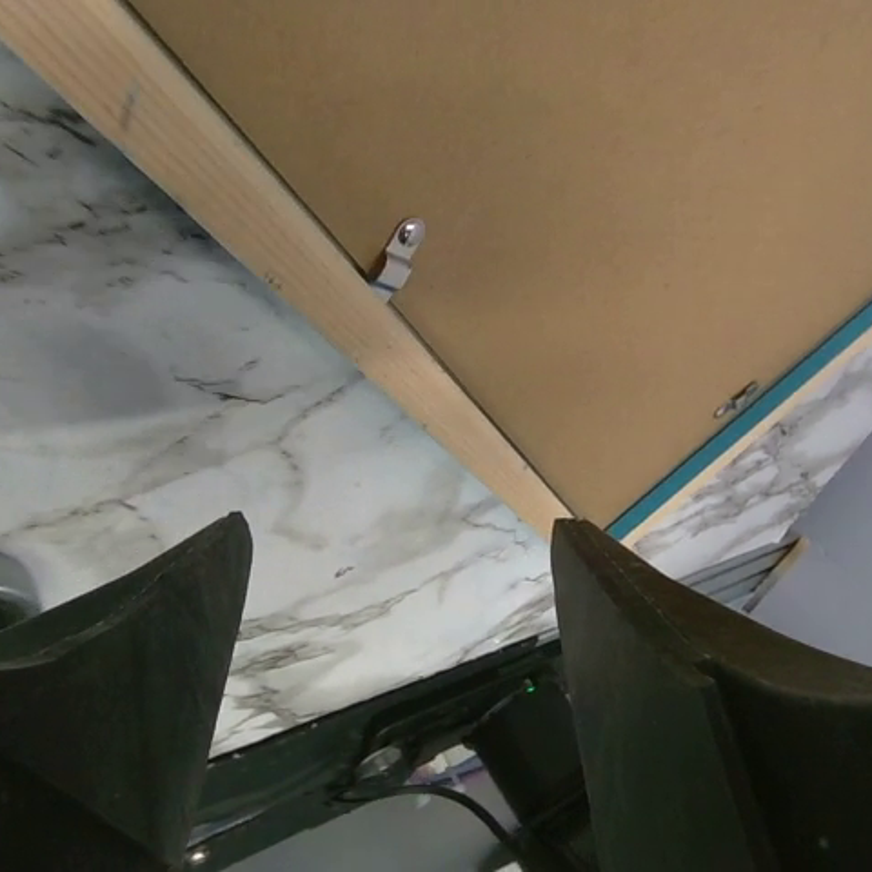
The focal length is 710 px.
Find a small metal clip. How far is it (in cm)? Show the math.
Pixel: (391, 271)
Edge pixels: (383, 289), (419, 218)
Size in the image = sqrt((419 - 383)**2 + (289 - 218)**2) = 80 px
Physical size ~ 1.7 cm
Distance = focal length * physical size / size in the image = 710 * 1.7 / 80 = 15.1 cm
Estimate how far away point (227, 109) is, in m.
0.118
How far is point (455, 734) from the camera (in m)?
0.410
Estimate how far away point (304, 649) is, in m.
0.273
